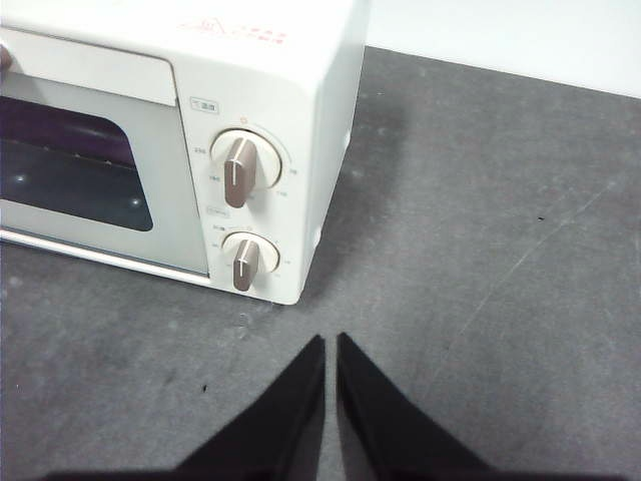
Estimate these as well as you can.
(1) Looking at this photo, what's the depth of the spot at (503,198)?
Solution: 45.8cm, roughly.
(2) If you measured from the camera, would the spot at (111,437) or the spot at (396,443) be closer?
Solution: The spot at (396,443) is nearer the lens.
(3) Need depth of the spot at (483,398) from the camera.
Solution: It's 31.7cm away.
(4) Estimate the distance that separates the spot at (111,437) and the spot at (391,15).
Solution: ~58.0cm
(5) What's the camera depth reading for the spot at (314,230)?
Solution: 31.0cm, roughly.
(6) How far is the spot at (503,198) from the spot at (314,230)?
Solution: I'd say 24.1cm.
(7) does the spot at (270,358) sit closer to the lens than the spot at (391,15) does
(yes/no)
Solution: yes
